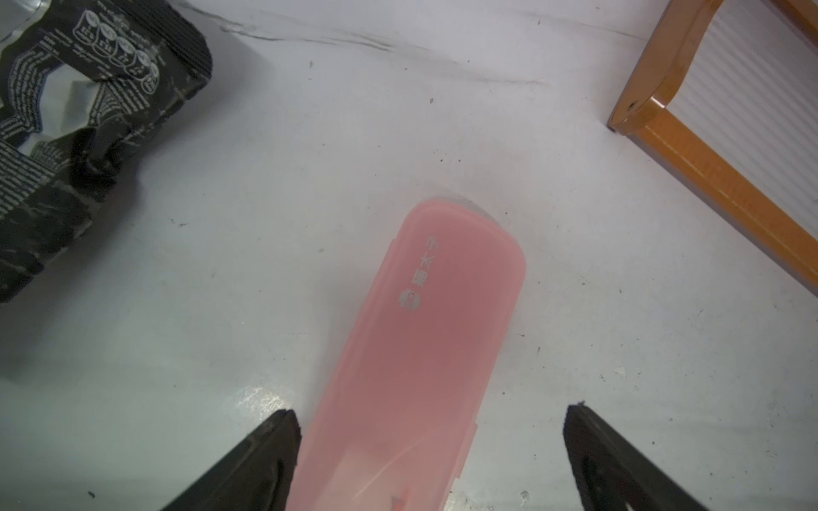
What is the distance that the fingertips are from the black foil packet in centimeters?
18.7
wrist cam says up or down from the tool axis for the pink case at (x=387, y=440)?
down
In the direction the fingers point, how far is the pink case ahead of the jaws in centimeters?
3.0
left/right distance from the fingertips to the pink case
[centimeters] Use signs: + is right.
-1.8
